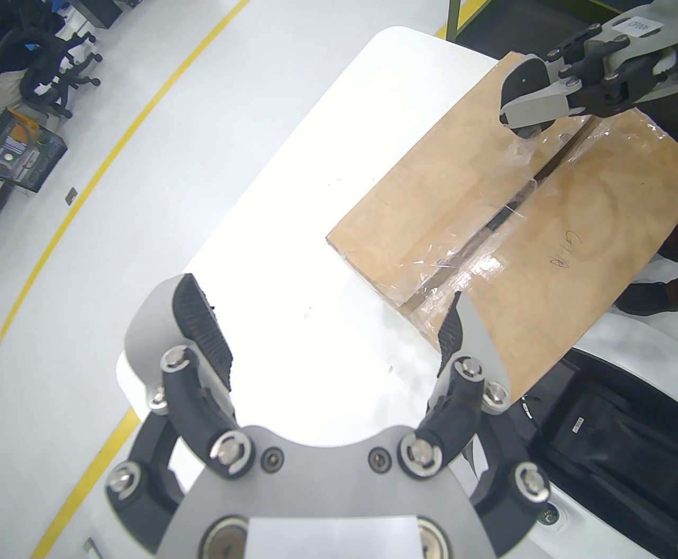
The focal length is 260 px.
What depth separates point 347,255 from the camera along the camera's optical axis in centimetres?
27.7

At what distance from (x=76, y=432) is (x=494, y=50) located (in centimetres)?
254.0

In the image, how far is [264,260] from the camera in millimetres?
492

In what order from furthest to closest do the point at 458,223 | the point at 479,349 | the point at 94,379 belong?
the point at 94,379 → the point at 458,223 → the point at 479,349

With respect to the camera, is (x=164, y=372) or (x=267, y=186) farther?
(x=267, y=186)

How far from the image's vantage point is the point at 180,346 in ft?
0.274

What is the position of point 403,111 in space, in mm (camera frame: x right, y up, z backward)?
(140, 324, -471)

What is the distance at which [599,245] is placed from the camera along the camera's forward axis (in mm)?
212

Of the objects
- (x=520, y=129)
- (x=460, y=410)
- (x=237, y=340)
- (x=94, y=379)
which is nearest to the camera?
(x=460, y=410)

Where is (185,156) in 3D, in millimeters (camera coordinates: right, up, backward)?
(-860, 746, -1469)

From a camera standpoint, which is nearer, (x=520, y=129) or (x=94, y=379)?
(x=520, y=129)

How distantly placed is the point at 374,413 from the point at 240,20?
7.902 ft

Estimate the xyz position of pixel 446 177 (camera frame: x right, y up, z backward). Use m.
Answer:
(0.124, 0.110, -0.264)

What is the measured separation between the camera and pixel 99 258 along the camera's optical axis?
4.968ft

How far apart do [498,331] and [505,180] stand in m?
0.149

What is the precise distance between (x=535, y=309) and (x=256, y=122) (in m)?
1.582

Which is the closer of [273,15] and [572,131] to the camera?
[572,131]

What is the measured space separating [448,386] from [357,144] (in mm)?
502

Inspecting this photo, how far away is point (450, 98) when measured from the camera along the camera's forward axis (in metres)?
0.451

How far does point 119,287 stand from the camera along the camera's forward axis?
4.673 ft

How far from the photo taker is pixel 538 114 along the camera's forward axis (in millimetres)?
179

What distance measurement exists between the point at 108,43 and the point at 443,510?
3.623 meters

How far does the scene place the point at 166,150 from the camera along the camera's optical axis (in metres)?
1.523
